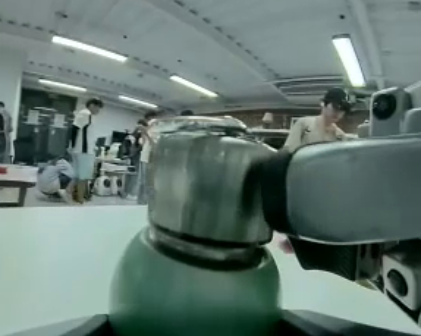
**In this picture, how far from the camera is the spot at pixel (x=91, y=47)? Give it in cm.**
302.0 cm

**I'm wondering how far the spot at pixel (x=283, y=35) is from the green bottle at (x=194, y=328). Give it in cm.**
359.4 cm

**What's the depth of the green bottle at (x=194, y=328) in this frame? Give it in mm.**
66 mm

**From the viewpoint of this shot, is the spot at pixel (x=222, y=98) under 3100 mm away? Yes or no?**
no

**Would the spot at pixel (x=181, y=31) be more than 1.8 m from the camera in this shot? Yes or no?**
yes

